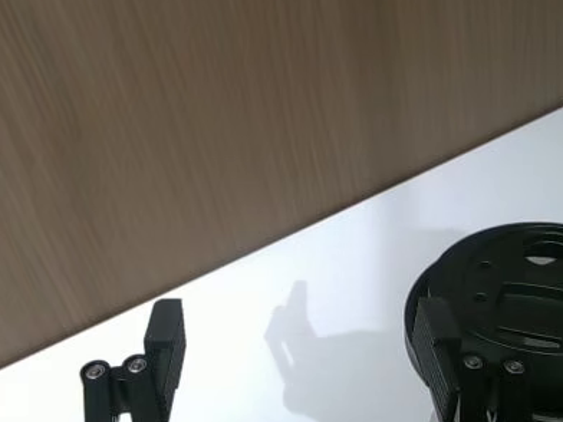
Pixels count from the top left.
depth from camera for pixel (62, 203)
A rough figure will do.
~34 centimeters
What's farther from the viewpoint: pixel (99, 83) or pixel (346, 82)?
pixel (346, 82)
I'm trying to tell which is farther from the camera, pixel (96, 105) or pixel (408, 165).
pixel (408, 165)
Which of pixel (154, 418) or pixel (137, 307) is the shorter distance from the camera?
pixel (154, 418)
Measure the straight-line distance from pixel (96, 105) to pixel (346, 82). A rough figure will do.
~17 centimeters
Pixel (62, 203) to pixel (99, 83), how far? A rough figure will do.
~8 centimeters
